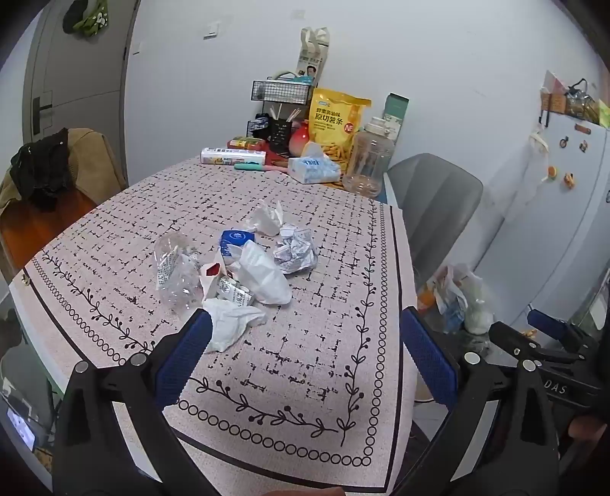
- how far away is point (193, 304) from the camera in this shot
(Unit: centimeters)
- 26.0 cm
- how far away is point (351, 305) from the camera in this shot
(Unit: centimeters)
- 31.7 cm
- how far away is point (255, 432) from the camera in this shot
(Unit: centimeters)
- 16.2 cm
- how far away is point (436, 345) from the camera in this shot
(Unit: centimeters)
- 7.6 cm
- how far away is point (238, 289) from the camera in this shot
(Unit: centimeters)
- 25.5 cm
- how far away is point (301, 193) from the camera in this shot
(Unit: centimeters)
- 59.2 cm
